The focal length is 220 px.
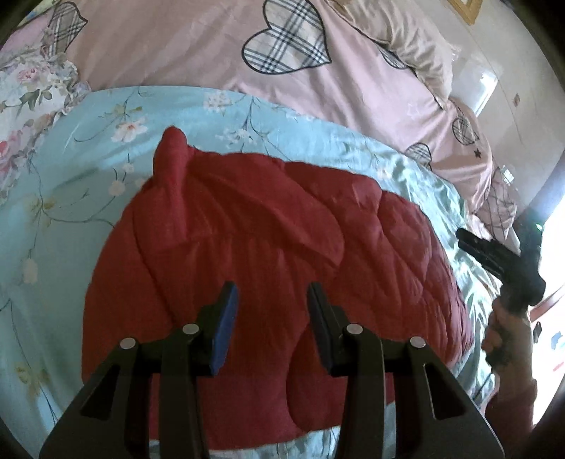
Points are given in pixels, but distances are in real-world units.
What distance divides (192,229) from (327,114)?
49.3cm

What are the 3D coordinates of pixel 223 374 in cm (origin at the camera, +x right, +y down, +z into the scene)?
(-3.0, 8.8, 11.2)

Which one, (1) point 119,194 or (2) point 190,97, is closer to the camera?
(1) point 119,194

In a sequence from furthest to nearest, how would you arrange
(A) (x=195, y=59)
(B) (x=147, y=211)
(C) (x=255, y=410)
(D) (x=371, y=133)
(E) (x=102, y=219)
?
(D) (x=371, y=133) > (A) (x=195, y=59) > (E) (x=102, y=219) > (B) (x=147, y=211) > (C) (x=255, y=410)

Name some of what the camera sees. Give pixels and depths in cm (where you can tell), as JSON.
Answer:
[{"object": "red quilted garment", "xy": [268, 247], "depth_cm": 16.6}, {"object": "floral pillow", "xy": [25, 88]}, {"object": "beige pillow", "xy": [417, 46]}, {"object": "light blue floral sheet", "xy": [71, 176]}]

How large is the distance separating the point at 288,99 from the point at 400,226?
1.265 ft

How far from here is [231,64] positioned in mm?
346

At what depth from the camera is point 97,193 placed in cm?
23.0

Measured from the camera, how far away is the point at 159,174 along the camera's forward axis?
16.2cm

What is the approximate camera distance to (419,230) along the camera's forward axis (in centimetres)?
24.6

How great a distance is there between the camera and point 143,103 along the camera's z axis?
1.055 feet

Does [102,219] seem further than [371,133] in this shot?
No

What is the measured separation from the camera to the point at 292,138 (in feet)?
1.406

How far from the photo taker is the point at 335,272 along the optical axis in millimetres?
178

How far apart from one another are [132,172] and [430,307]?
43.6 cm

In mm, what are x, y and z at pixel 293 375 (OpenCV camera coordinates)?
(15, 100, 126)

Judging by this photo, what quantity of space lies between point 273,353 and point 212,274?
0.221 feet

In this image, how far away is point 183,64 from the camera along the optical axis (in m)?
0.323
